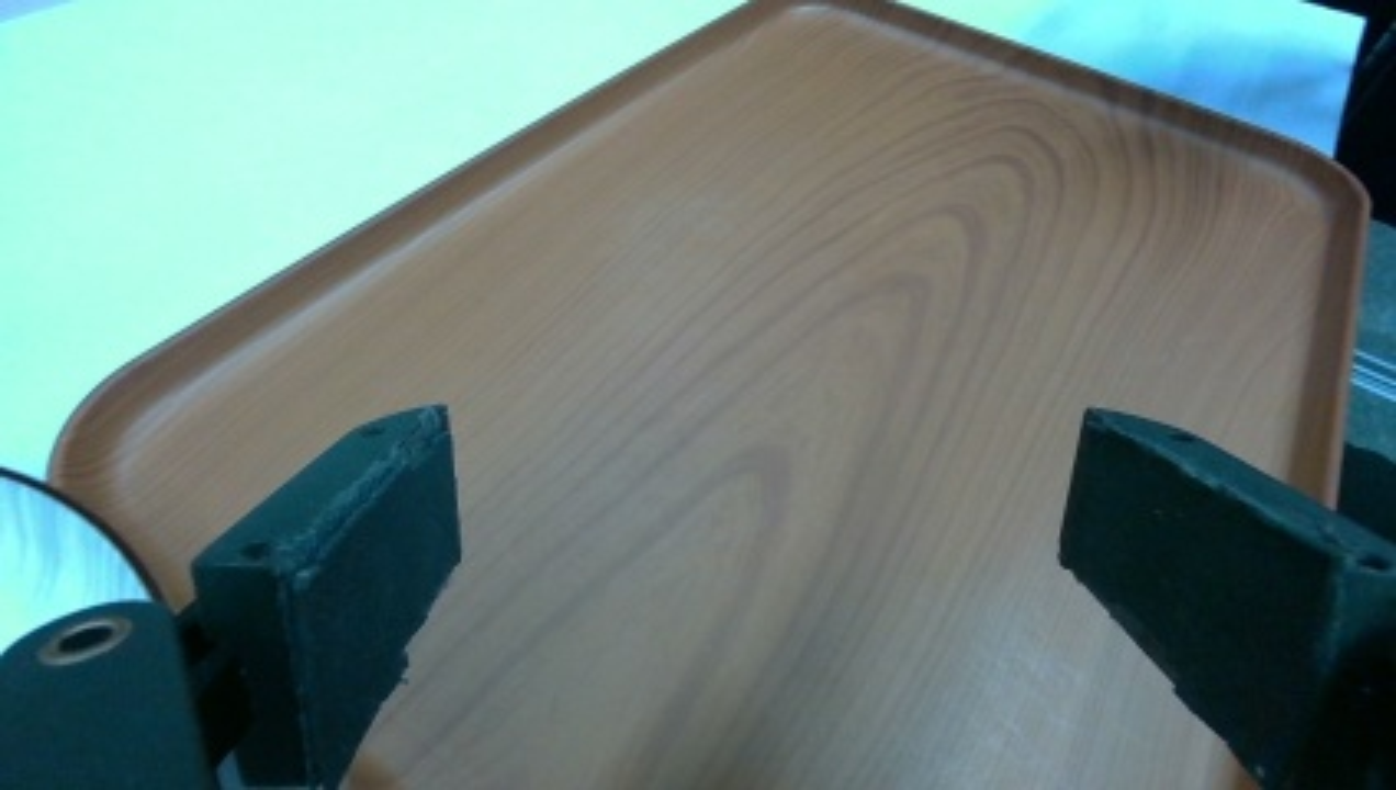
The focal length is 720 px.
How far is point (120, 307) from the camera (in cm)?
20.8
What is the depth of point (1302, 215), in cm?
27.5
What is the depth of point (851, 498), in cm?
17.9
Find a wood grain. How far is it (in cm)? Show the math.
Pixel: (775, 409)
Edges: (90, 395), (1341, 395)
Size in the image = 1341 - 90 = 1251 px
Real size ≈ 34.4 cm
Distance from the camera = focal length × real size / size in the image = 720 × 34.4 / 1251 = 19.8 cm
